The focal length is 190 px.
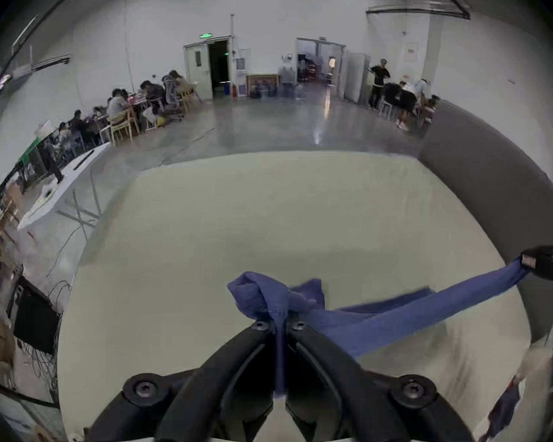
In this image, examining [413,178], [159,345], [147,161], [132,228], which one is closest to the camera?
[159,345]

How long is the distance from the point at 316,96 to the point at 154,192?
21.684 feet

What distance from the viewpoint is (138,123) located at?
3.24 meters

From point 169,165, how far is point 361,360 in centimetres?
120.4

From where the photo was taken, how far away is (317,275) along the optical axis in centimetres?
49.0

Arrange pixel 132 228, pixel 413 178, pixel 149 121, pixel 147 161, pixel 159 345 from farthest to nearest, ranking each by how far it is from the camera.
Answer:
pixel 149 121, pixel 147 161, pixel 413 178, pixel 132 228, pixel 159 345

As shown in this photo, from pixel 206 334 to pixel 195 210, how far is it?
449 mm

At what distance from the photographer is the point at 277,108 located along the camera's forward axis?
395.9 cm

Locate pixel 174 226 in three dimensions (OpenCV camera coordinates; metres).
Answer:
(-0.369, 0.015, 0.612)

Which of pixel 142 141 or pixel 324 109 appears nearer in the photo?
pixel 142 141

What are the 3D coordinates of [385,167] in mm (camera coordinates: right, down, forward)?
(627, -316, 940)

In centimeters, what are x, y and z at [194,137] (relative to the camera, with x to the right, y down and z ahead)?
(-132.9, -137.4, 266.6)

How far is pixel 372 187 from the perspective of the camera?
0.79 meters

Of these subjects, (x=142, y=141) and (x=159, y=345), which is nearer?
(x=159, y=345)

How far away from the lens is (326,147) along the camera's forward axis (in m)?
2.35

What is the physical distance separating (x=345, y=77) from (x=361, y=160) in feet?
21.98

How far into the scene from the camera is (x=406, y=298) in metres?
0.42

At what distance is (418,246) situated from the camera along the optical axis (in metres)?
0.55

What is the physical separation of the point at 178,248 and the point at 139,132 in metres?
4.55

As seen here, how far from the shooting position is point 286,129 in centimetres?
280.5

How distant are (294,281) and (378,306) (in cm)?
23.9

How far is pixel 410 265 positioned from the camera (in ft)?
1.64

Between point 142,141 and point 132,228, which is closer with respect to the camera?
point 132,228
